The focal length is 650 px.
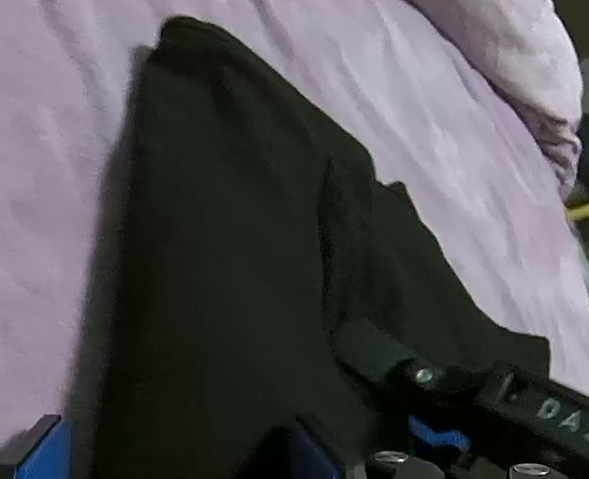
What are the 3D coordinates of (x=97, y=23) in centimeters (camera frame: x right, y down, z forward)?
(-8.3, -9.5, 26.1)

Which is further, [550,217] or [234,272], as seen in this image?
[550,217]

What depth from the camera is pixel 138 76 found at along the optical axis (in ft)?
0.867

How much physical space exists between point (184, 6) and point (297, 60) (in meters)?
0.088

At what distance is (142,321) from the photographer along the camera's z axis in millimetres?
167

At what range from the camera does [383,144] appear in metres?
0.437

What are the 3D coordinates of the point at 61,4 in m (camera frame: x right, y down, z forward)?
(-0.095, -0.101, 0.249)

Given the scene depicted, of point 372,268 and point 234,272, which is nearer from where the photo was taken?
point 234,272

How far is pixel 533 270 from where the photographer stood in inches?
22.93

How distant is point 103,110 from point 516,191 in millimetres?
536

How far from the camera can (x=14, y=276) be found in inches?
6.77

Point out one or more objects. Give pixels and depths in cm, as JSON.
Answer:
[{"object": "black garment", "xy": [228, 256], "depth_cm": 19.8}]

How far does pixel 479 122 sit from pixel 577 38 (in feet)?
9.606

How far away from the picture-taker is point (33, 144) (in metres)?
0.202

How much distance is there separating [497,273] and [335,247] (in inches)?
10.49

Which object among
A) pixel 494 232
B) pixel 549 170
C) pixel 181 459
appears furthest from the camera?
pixel 549 170

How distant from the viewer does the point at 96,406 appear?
171 millimetres

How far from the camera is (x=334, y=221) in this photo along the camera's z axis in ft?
0.883
